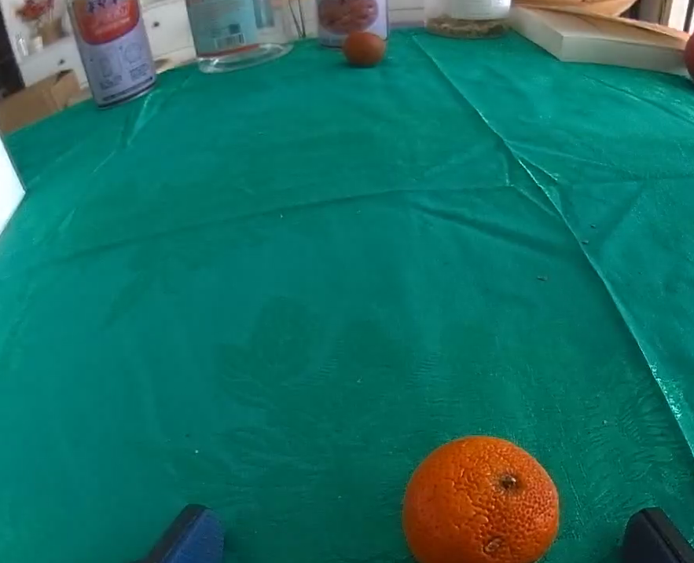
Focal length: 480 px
Input: What's the depth of the spot at pixel [434, 190] in this frame? Tell me briefly.
Output: That's 8.1in.
Input: So how far away from us is the spot at pixel [350, 118] in this picture? Tell me briefly.
Output: Around 10.7in.
Input: Which is farther away in this picture, the spot at pixel [244, 343] or the spot at pixel [630, 98]? Tell me briefly.
Output: Looks like the spot at pixel [630, 98].
